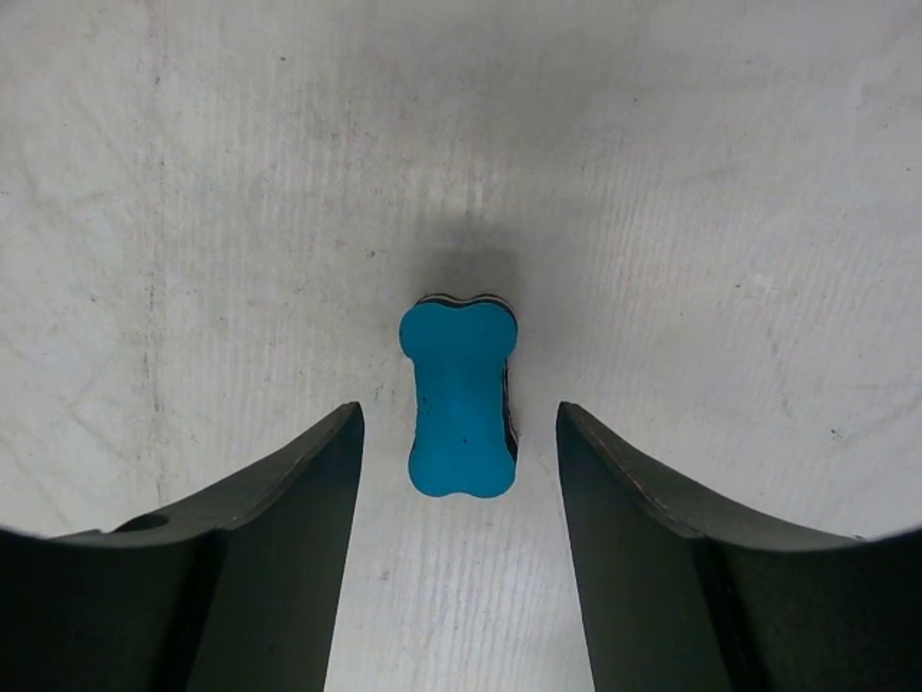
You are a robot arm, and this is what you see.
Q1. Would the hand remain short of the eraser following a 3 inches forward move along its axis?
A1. No.

